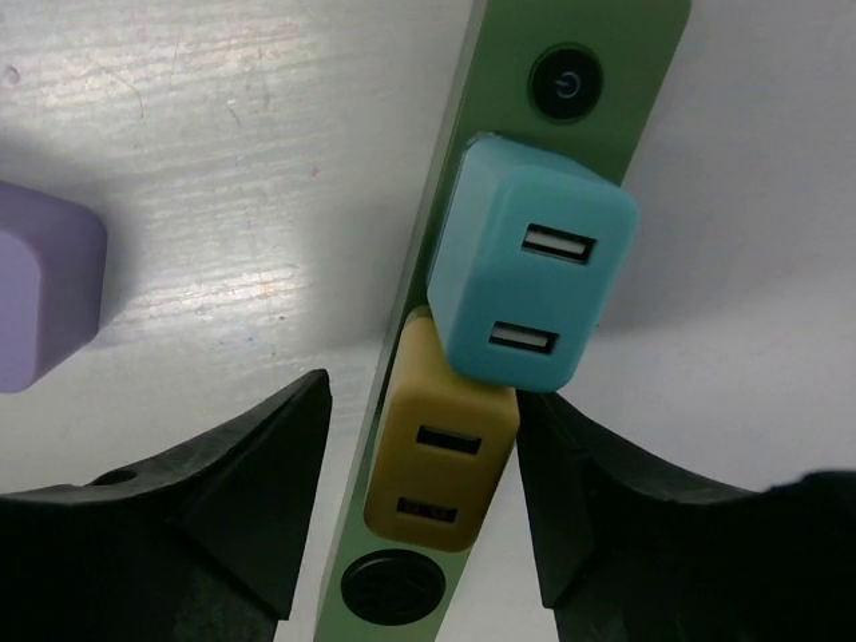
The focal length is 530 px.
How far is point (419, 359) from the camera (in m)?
0.106
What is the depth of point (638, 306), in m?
0.179
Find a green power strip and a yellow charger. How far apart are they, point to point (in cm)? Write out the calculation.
Green power strip: at (644, 40), depth ~ 11.8 cm
Yellow charger: at (448, 448), depth ~ 10.3 cm
Offset in the image plane ~ 9.9 cm
Depth offset = 11.8 - 10.3 = 1.5 cm
Straight-line distance = sqrt(offset in the image plane**2 + depth offset**2) = sqrt(9.9**2 + 1.5**2) = 10.0 cm
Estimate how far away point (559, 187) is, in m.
0.084
